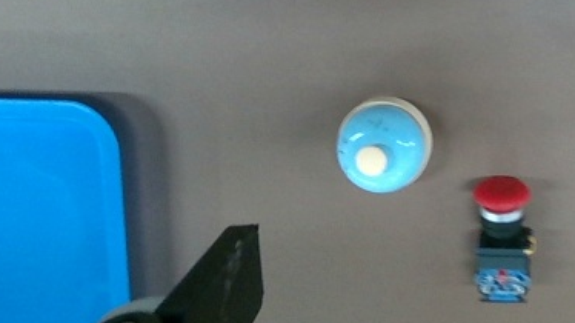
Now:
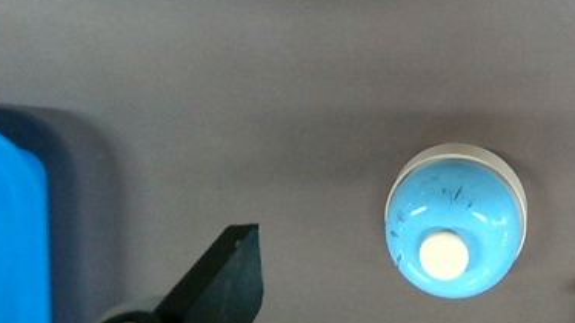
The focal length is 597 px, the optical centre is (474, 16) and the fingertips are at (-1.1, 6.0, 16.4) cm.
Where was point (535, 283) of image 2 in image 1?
[438, 184]
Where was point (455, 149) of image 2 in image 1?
[381, 99]
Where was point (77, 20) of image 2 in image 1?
[131, 32]
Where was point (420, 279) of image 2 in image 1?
[358, 178]
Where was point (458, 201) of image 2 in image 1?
[379, 127]
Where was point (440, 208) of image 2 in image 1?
[368, 132]
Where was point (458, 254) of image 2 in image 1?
[380, 160]
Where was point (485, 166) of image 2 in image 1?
[399, 108]
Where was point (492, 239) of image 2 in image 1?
[403, 151]
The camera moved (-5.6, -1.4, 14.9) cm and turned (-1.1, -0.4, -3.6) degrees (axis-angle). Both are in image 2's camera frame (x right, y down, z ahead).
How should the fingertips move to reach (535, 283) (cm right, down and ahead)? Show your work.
Same point in image 1: (438, 184)
Lens distortion: small
With the camera's turn undone = (438, 184) rotated by (1.1, 0.4, 3.6) degrees = (432, 169)
Parallax in y = 169 − 283 = -114 px
Pixels from centre = 169 − 16 = 153 px
Depth = (focal length × move down − pixels from centre × move ahead) ÷ parallax = (597 × (-1.4) − 153 × 14.9) ÷ (-114) = (-835.8 − 2279.7) ÷ (-114) = -3115.5 ÷ (-114) = 27.3 cm
Right of the camera ≈ 2.9 cm
Down from the camera ≈ 12.4 cm
From the fingertips = (right, down, depth) − fingertips = (2.9, 12.4, 27.3) − (-1.1, 6.0, 16.4) = (4.0, 6.4, 10.9) cm
Between the fingers? no
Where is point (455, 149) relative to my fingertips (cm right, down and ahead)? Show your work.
Same point in image 1: (381, 99)
Lens distortion: small
With the camera's turn undone = (381, 99) rotated by (1.1, 0.4, 3.6) degrees = (381, 81)
Parallax in x = 381 − 455 = -74 px
Pixels from centre = 381 − 474 = -93 px
Depth = (focal length × move right − pixels from centre × move ahead) ÷ parallax = (597 × (-5.6) − (-93) × 14.9) ÷ (-74) = (-3343.2 − (-1385.7)) ÷ (-74) = -1957.5 ÷ (-74) = 26.5 cm
Right of the camera = (x − centre x) × depth ÷ focal length = (455 − 474) × 26.5 ÷ 597 = -0.8 cm
Down from the camera = (y − centre y) × depth ÷ focal length = (149 − 16) × 26.5 ÷ 597 = 5.9 cm
From the fingertips = (right, down, depth) − fingertips = (-0.8, 5.9, 26.5) − (-1.1, 6.0, 16.4) = (0.3, -0.1, 10.1) cm
Between the fingers? no
